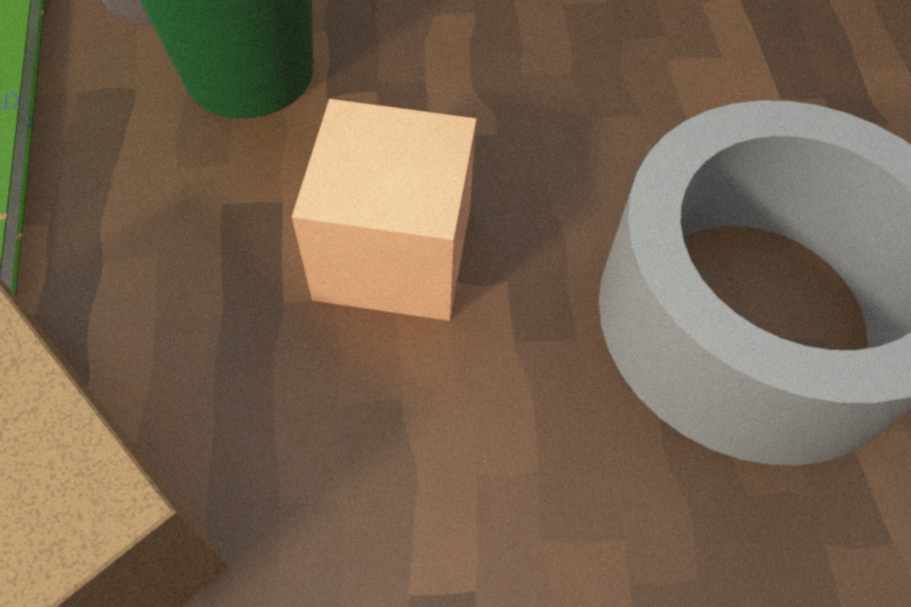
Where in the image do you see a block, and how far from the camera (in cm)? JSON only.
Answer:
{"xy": [386, 208], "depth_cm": 23.7}

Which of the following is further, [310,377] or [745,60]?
[745,60]

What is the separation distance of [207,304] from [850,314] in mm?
220

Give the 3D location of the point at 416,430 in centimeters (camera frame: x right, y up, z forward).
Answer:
(-1.2, -4.0, 25.3)

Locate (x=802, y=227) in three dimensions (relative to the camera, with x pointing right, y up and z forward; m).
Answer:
(0.123, 0.027, 0.287)

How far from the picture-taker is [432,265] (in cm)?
24.5

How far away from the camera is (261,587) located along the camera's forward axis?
22.7cm

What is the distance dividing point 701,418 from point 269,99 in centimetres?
19.6

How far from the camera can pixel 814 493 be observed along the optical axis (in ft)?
0.806

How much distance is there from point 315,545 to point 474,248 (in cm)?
11.5

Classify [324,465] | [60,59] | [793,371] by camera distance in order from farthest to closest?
[60,59]
[324,465]
[793,371]

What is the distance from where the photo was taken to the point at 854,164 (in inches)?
10.05

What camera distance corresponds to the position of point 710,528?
9.42 inches

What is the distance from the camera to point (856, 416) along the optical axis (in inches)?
8.54

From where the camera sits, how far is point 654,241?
0.233 m

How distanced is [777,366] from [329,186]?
13.6 centimetres

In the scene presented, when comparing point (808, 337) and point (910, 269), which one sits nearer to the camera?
point (910, 269)

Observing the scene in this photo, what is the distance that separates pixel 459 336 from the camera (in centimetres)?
27.0
